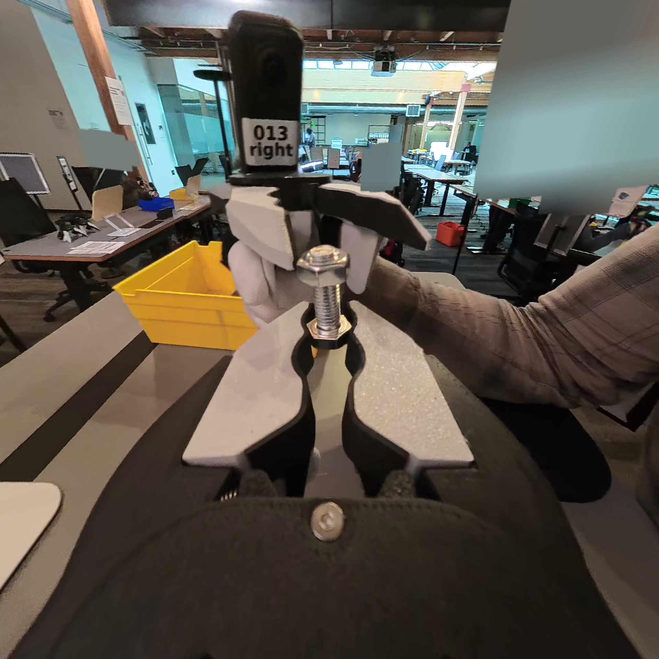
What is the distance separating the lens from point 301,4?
2.976m

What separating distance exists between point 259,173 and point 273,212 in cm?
12.3

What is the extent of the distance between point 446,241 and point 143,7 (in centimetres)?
462.4

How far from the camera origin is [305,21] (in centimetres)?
305.4

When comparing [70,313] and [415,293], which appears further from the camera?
[70,313]

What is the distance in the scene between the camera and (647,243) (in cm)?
23.4

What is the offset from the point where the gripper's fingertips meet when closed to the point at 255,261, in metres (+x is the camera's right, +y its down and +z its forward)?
(-0.042, -0.027, 0.011)

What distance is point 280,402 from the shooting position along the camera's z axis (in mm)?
76

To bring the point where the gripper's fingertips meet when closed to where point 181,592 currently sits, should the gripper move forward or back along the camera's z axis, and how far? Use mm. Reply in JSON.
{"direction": "back", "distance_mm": 101}

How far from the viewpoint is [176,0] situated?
9.813 feet

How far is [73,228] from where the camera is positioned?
2095mm

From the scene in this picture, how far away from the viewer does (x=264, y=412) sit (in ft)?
0.241

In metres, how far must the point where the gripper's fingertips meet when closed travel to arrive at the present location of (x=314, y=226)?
0.080

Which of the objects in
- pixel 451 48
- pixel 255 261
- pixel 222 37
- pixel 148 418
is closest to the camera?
pixel 255 261

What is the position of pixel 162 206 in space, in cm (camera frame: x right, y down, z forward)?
(-179.0, -132.2, 297.0)

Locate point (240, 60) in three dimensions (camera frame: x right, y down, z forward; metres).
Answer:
(-0.052, -0.157, 0.162)

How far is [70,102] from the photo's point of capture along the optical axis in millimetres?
4709

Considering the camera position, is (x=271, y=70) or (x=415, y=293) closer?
(x=271, y=70)

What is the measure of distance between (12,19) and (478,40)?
23.601 feet

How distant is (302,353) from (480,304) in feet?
0.862

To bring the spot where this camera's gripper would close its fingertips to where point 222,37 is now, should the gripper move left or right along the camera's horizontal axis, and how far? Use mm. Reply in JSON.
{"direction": "left", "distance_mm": 1775}

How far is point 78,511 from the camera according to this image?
0.799 ft

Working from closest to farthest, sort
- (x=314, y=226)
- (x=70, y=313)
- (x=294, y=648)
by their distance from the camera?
1. (x=294, y=648)
2. (x=314, y=226)
3. (x=70, y=313)

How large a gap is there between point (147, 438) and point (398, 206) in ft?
0.395

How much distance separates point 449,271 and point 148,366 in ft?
12.142

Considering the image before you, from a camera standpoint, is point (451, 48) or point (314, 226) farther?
point (451, 48)

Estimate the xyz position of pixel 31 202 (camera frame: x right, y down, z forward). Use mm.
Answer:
(-2528, -1080, 2347)
